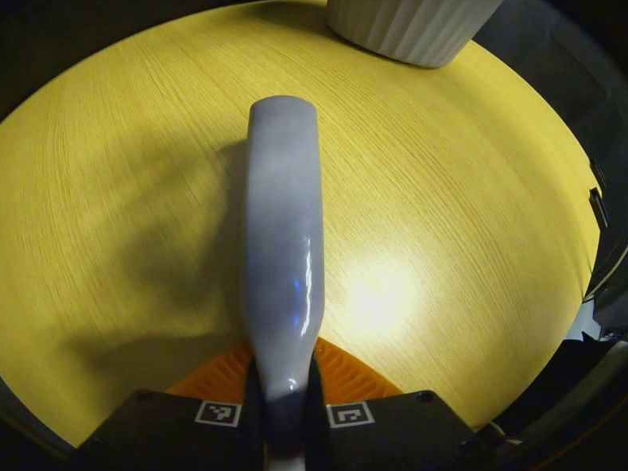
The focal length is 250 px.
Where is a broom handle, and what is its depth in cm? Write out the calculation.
Location: (283, 237)
Edges: (244, 301), (323, 301)
Size in pixels = 323 - 244 = 79 px
True size ≈ 3.5 cm
Depth = focal length × true size / size in pixels = 250 × 3.5 / 79 = 11.1 cm
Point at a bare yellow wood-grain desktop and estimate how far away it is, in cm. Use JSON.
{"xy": [112, 197], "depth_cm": 15.7}
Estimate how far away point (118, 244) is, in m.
0.150
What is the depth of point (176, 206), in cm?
15.9
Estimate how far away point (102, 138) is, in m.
0.168
